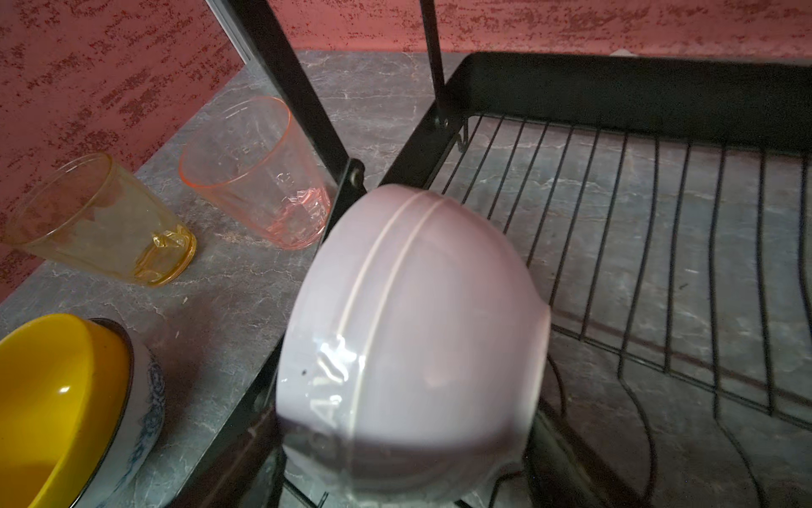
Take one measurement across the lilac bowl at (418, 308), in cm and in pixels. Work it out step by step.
True span ≈ 6.9 cm
Opposite edges: (289, 321), (541, 380)
Span in pixels = √((541 − 289)² + (380 − 321)²) = 259 px
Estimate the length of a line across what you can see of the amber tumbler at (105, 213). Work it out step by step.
True span ≈ 8.0 cm
Opposite edges: (89, 270), (119, 164)
Span in pixels = √((119 − 89)² + (270 − 164)²) = 110 px
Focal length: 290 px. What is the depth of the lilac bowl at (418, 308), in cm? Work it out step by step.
Distance from the camera = focal length × true span / span in pixels = 290 × 6.9 / 259 = 7.7 cm
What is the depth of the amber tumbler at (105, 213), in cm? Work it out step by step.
Distance from the camera = focal length × true span / span in pixels = 290 × 8.0 / 110 = 21.1 cm
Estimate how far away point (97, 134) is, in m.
0.39
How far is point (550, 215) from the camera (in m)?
0.20
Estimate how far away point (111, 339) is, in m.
0.17
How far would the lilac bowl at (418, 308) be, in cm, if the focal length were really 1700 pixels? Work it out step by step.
Distance from the camera = focal length × true span / span in pixels = 1700 × 6.9 / 259 = 45.3 cm
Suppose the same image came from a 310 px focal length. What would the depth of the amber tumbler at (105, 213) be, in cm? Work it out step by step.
Distance from the camera = focal length × true span / span in pixels = 310 × 8.0 / 110 = 22.5 cm
